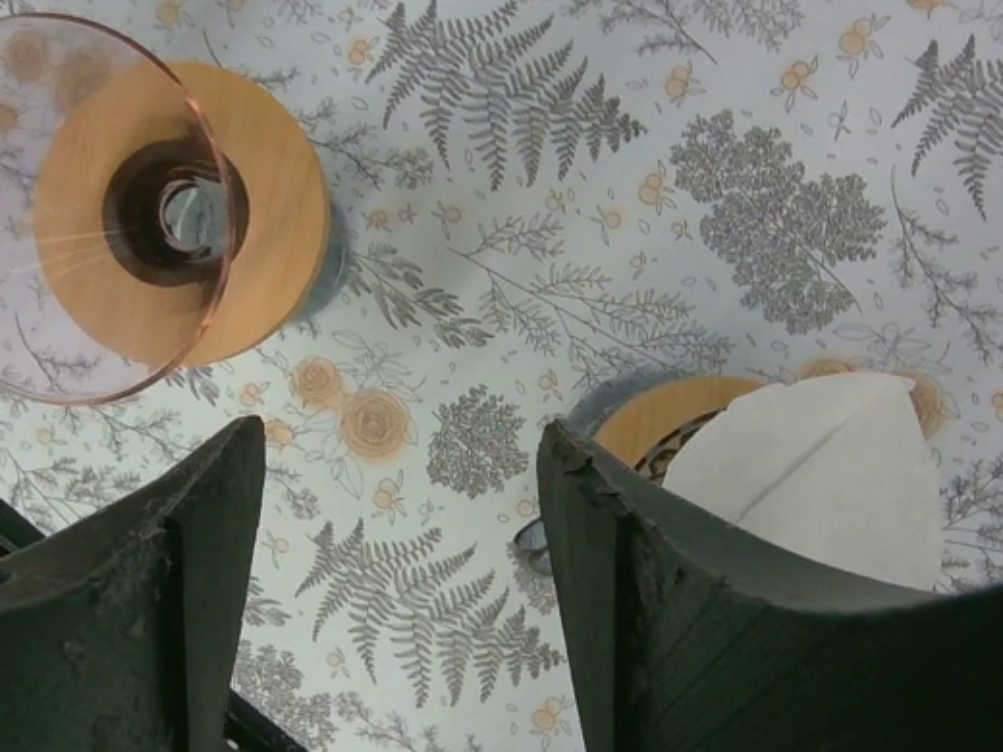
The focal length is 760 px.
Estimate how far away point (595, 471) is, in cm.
11.3
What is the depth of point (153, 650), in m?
0.085
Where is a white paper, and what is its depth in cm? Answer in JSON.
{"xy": [818, 461], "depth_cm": 25.0}
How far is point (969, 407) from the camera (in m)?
0.401
